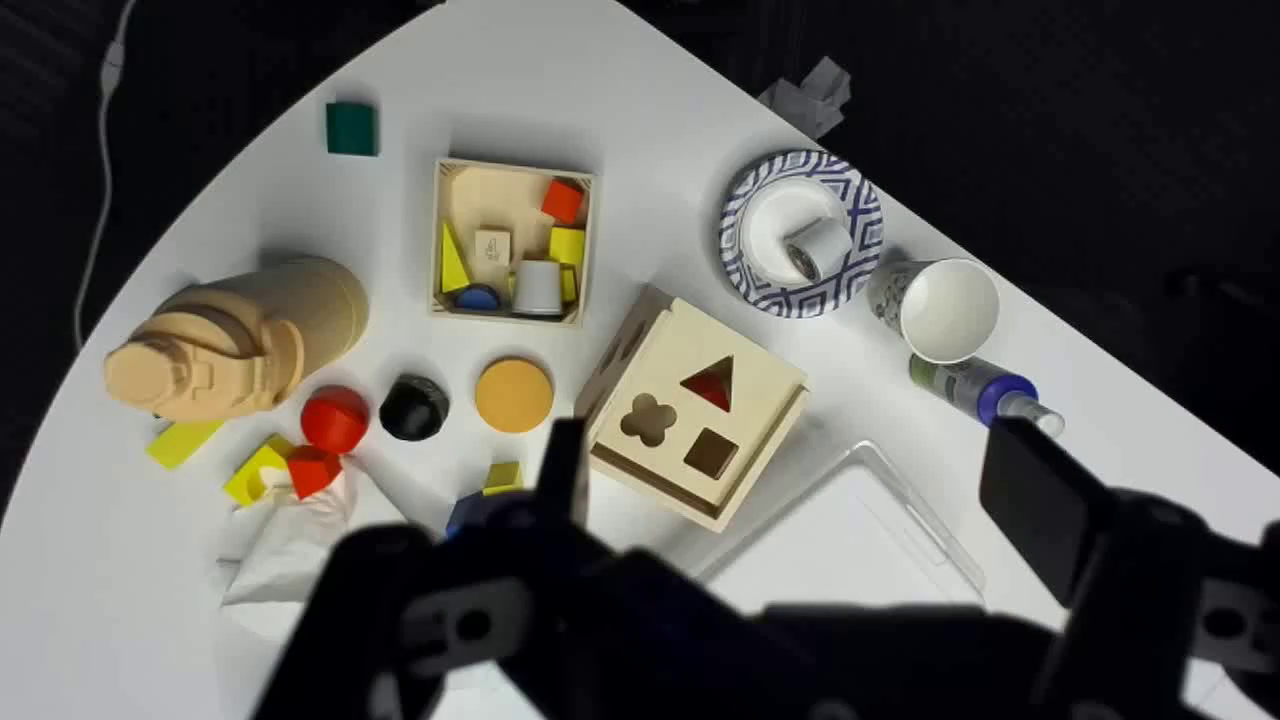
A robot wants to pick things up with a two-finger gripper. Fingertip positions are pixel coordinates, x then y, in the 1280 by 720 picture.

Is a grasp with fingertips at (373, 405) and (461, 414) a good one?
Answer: Yes

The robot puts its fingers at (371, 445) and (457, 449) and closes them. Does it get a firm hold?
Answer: No

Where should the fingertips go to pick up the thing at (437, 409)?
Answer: [[382, 384], [451, 429]]

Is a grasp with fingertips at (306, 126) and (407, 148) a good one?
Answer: Yes

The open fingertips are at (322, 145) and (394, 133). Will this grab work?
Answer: Yes

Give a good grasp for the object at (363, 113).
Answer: [[322, 129], [391, 134]]

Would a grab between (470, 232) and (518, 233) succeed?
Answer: Yes

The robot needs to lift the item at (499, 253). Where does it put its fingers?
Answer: [[484, 272], [508, 217]]

